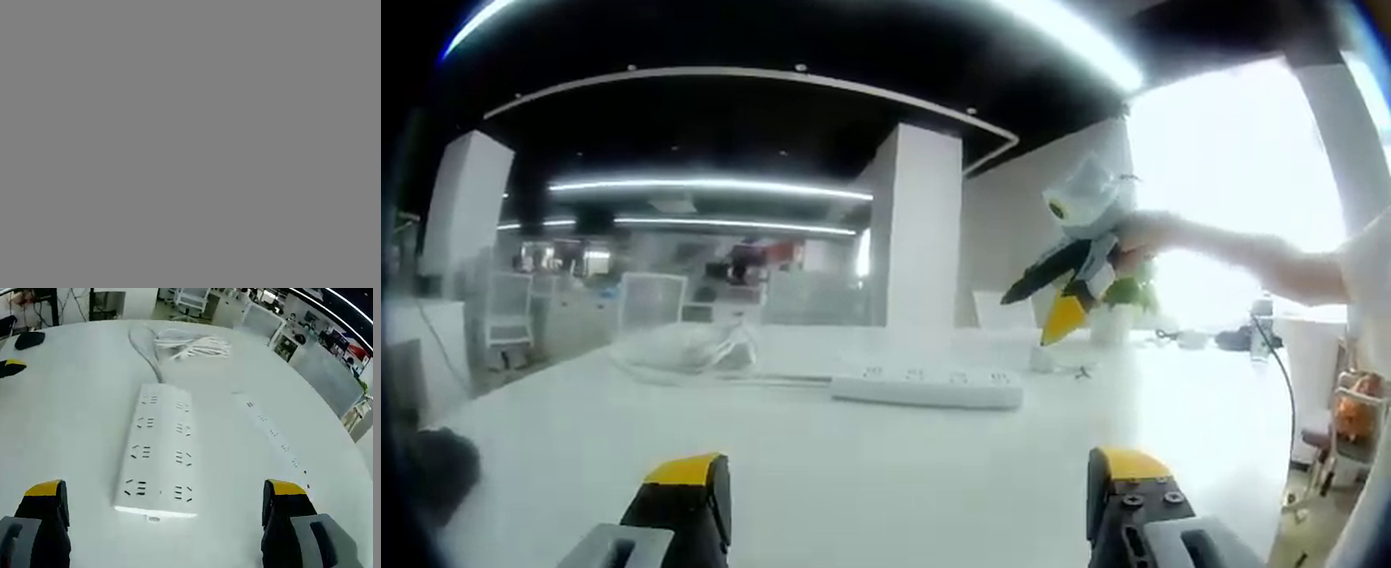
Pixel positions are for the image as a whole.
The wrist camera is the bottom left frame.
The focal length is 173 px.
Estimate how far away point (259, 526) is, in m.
0.177
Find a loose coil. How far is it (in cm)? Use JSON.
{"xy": [186, 345], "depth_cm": 40.1}
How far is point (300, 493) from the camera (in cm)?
7.0
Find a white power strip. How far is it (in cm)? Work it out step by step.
Location: (154, 450)
Edge pixels: (125, 444), (197, 457)
Apparent size = √((197 - 125)² + (457 - 444)²) = 73 px
Real size ≈ 9.1 cm
Distance = focal length × real size / apparent size = 173 × 9.1 / 73 = 21.6 cm
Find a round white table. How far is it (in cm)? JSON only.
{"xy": [53, 426], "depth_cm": 22.2}
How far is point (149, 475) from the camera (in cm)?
18.3
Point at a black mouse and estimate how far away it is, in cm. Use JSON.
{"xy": [30, 339], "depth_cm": 34.3}
